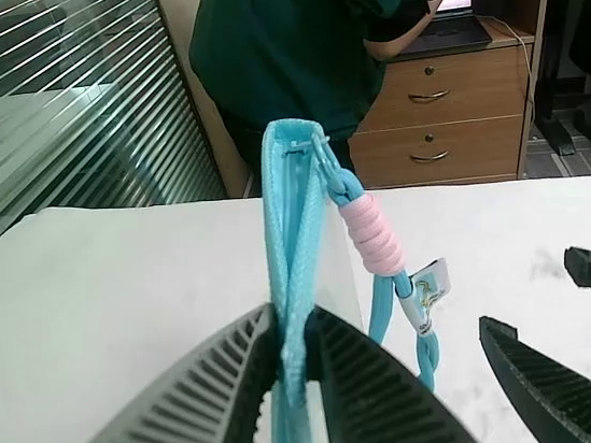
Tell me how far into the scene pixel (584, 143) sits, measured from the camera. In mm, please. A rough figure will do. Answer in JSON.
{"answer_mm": 1872}

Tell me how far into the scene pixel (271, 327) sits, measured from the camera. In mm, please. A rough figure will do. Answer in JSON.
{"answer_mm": 134}

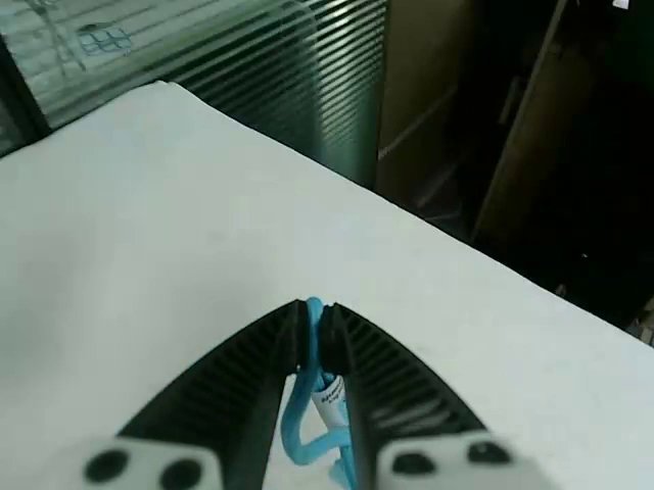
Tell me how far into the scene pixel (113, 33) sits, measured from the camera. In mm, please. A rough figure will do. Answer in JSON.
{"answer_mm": 626}

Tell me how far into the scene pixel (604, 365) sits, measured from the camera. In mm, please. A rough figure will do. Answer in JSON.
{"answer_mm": 400}

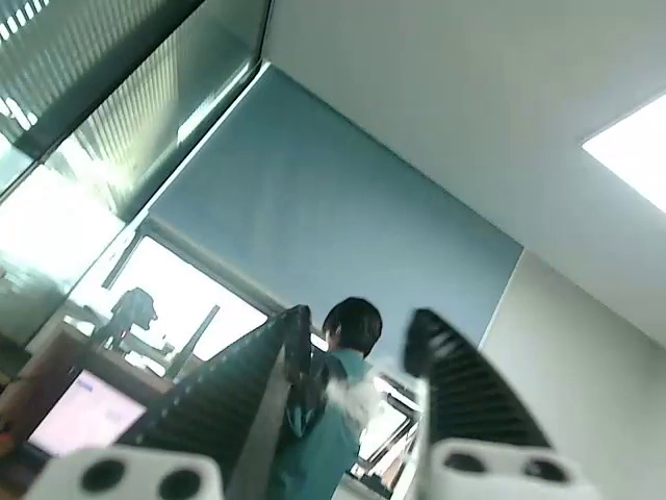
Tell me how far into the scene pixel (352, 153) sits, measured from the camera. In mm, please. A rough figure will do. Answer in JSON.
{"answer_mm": 2258}

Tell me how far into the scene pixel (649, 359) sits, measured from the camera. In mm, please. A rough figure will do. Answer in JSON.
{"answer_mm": 2526}

